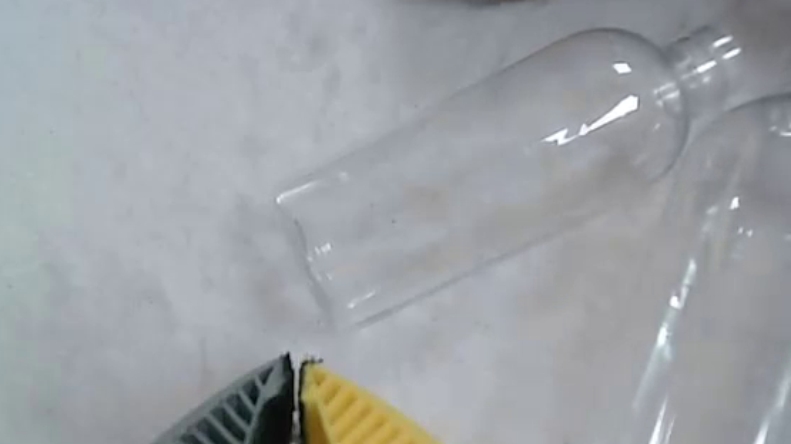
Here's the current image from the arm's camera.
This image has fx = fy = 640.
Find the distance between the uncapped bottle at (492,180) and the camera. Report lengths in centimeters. I'd say 17.4 cm.
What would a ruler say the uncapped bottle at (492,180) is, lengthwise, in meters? 0.136 m, roughly.
